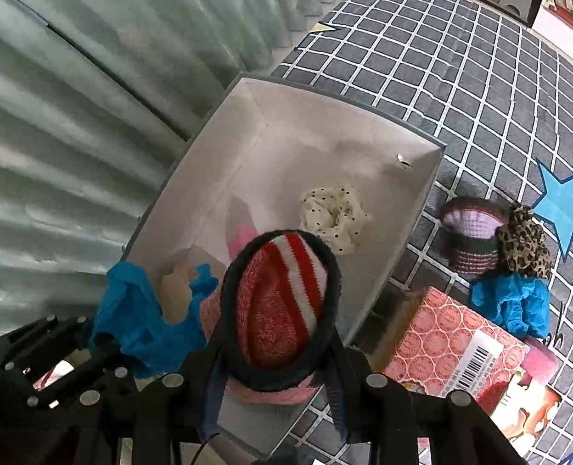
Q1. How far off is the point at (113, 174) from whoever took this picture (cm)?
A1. Somewhere near 74.8 cm.

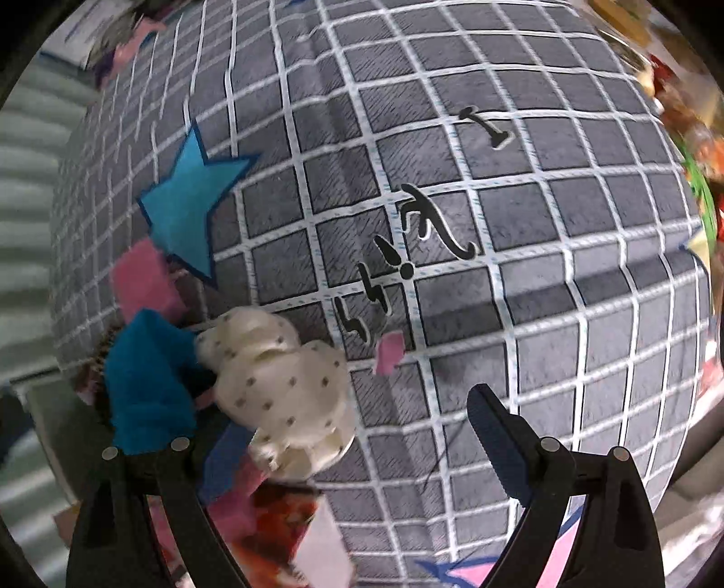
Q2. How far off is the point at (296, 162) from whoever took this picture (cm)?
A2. Somewhere near 13.4 cm.

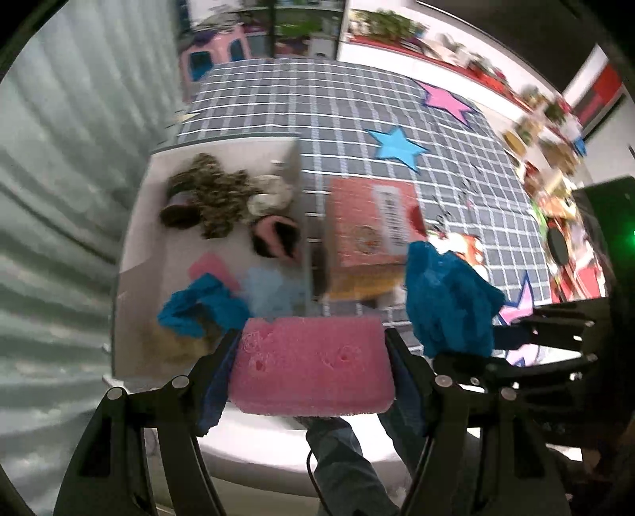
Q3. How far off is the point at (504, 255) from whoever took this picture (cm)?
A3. Somewhere near 35.8 cm.

